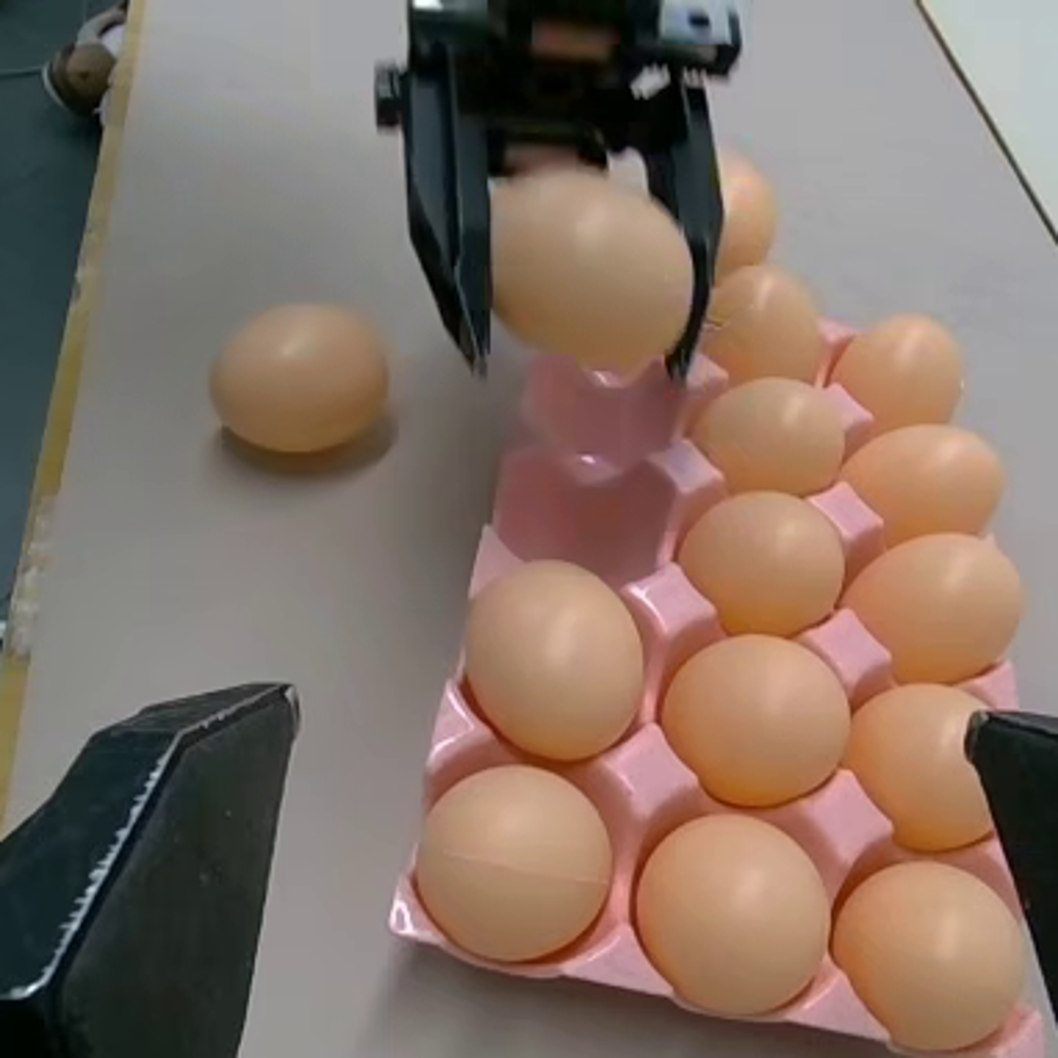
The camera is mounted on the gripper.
Judging by the image, how wide do you think the egg located at <732, 901> is?
a. 7 cm
b. 1 cm
c. 4 cm
d. 2 cm
c.
Let me know the depth of the egg located at <732, 901>.
a. 12 cm
b. 21 cm
b.
